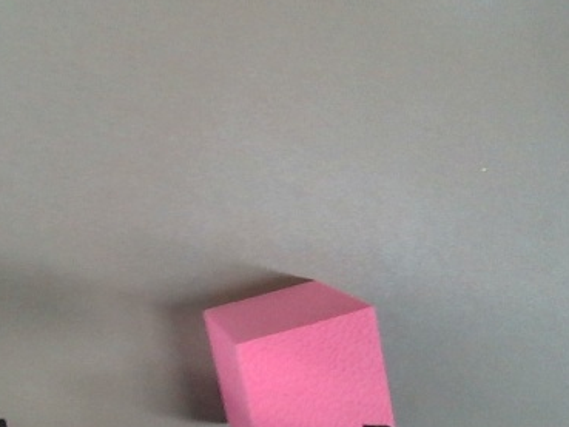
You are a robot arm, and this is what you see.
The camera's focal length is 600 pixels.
Q: For pixel column 543, row 370 and pixel column 272, row 113, whose distance to the camera is larger?
a: pixel column 543, row 370
b: pixel column 272, row 113
A: a
Q: Let me know the depth of pixel column 128, row 270.
a: 26.7 cm
b: 51.5 cm
c: 99.2 cm
A: a
Q: how far away is pixel column 53, row 409 from the camera in this shot
a: 16.5 cm
b: 26.0 cm
A: b
Q: Pixel column 447, row 185 and pixel column 173, row 5: which is further from the camera?
a: pixel column 447, row 185
b: pixel column 173, row 5
A: a
Q: distance from camera to pixel column 312, row 387?
a: 14.5 cm
b: 23.8 cm
A: b
